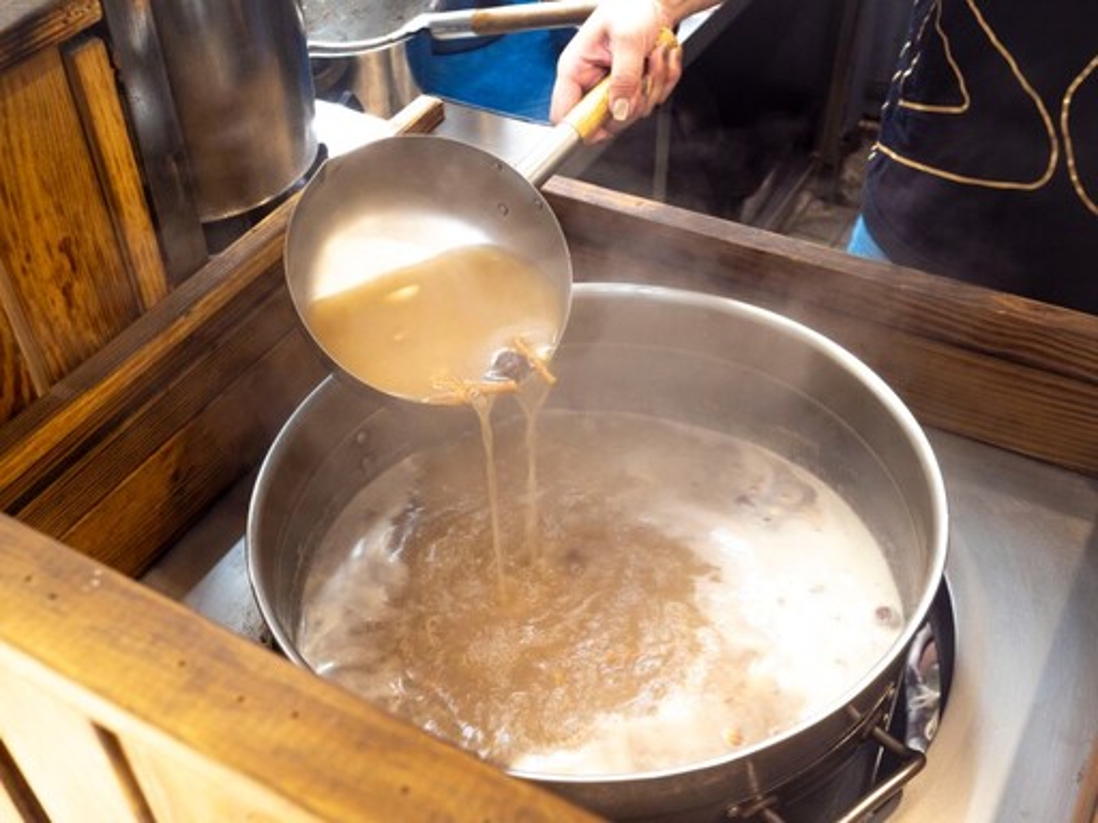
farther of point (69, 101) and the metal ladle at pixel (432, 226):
The metal ladle at pixel (432, 226).
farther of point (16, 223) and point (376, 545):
Point (376, 545).
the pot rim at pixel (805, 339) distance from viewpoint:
118.8 cm.
